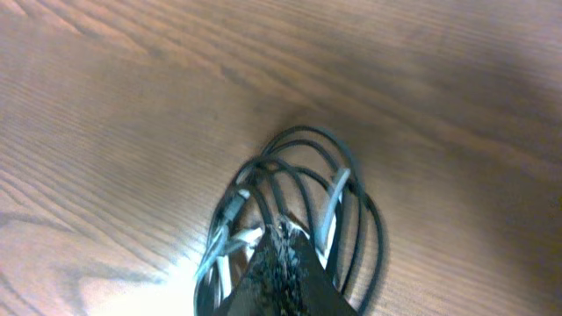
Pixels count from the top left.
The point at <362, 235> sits 22.5 cm from the camera.
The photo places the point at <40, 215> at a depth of 26.7 cm.
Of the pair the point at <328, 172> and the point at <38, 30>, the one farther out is the point at <38, 30>.
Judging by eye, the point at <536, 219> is 21.1 cm from the camera.
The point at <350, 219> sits 22.9 cm from the camera.
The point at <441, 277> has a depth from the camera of 21.2 cm.
